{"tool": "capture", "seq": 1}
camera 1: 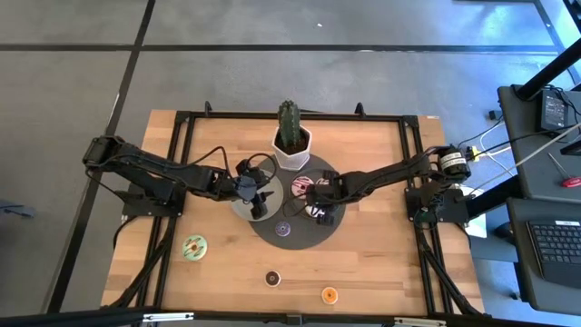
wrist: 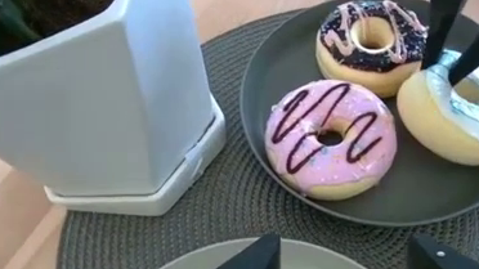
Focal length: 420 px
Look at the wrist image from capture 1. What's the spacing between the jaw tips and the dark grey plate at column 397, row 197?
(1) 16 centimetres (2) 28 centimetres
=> 1
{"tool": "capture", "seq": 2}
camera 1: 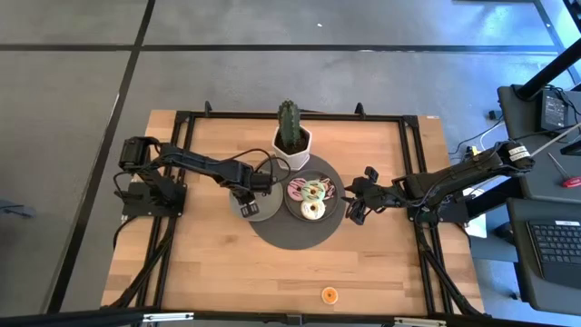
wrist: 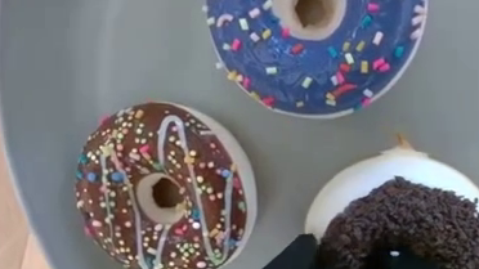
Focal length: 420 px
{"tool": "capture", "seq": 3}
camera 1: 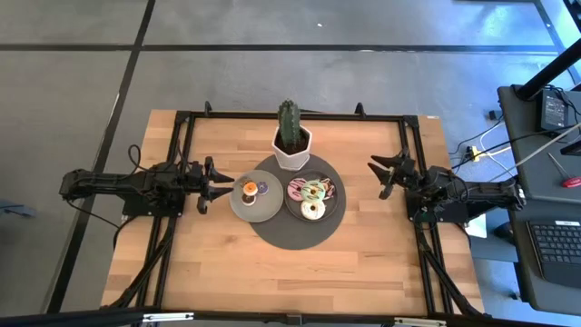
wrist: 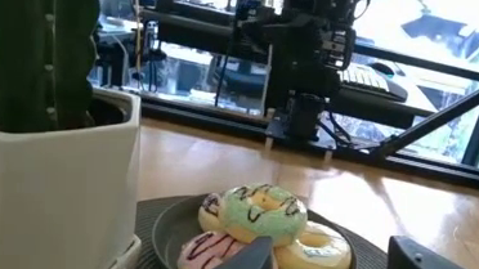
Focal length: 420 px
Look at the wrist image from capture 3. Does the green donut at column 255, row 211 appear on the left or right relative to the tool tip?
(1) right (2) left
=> 2
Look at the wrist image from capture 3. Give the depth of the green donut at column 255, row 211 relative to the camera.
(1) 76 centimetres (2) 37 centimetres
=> 2
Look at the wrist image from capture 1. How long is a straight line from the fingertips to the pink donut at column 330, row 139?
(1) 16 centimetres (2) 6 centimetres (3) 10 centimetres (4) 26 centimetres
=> 1
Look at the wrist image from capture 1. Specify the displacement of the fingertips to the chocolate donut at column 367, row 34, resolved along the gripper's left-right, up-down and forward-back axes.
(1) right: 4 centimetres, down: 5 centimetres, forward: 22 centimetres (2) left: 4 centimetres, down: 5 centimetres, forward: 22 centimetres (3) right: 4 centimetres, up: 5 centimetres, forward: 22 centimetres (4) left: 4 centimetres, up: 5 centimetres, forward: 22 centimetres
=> 3
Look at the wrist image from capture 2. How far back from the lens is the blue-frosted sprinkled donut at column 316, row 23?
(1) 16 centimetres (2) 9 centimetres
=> 2
